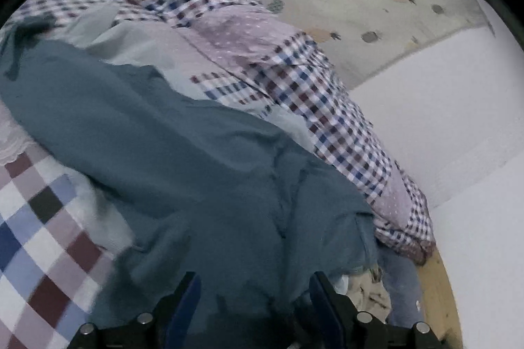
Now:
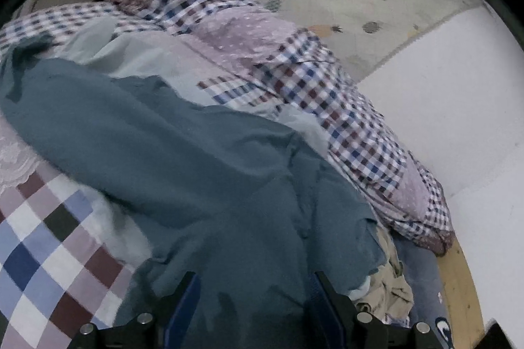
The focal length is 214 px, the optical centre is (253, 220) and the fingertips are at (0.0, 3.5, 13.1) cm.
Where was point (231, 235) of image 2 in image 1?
[211, 227]
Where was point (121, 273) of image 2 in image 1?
[100, 259]
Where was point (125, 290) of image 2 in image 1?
[104, 276]
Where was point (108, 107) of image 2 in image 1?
[101, 93]
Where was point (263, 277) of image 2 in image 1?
[240, 272]
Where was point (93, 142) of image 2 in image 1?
[83, 126]
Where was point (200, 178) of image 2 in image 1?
[185, 169]
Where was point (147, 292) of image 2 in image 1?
[126, 280]
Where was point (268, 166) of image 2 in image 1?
[253, 162]
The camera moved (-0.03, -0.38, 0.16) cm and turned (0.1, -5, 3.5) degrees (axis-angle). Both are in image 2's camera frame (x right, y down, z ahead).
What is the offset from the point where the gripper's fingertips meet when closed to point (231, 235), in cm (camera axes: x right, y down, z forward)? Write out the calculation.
Match in image 1: (211, 227)
Lens distortion: small
With the camera's turn undone = (211, 227) rotated by (-0.1, 5, -3.5) degrees = (231, 229)
Shift in y = 229 − 235 = -6 px, too small to triangulate
Depth ≈ 16.9 cm
Right of the camera = (x − centre x) × depth / focal length = (231 − 253) × 16.9 / 214 = -1.7 cm
Down from the camera = (y − centre y) × depth / focal length = (235 − 220) × 16.9 / 214 = 1.2 cm
Offset = (right, down, depth) − fingertips = (-1.7, 1.2, 16.9) − (0.0, 3.5, 13.1) = (-1.7, -2.3, 3.8) cm
If I closed now, would that point be between the fingertips? no
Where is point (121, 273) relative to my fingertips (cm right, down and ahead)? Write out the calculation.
Match in image 1: (100, 259)
Lens distortion: too large to triangulate
Depth ≈ 12.8 cm
Right of the camera ≈ -9.5 cm
Down from the camera ≈ 3.8 cm
Offset = (right, down, depth) − fingertips = (-9.5, 3.8, 12.8) − (0.0, 3.5, 13.1) = (-9.5, 0.3, -0.3) cm
If I closed now, would that point be between the fingertips? no
